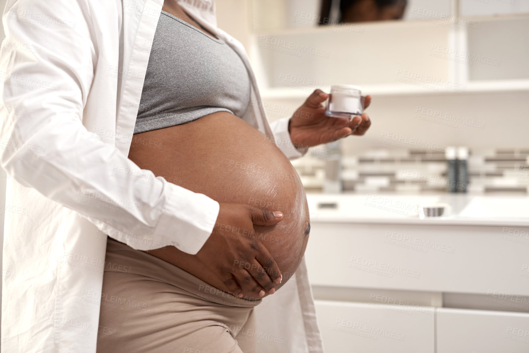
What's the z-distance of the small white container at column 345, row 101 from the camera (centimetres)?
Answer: Approximately 117.0 centimetres.
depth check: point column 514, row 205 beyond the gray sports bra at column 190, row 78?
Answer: Yep.
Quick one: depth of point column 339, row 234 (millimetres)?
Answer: Approximately 1428 millimetres.
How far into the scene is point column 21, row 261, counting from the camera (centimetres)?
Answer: Approximately 90.4 centimetres.
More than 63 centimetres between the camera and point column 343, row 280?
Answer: Yep.
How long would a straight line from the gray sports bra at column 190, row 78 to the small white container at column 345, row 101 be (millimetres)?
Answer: Approximately 343 millimetres.
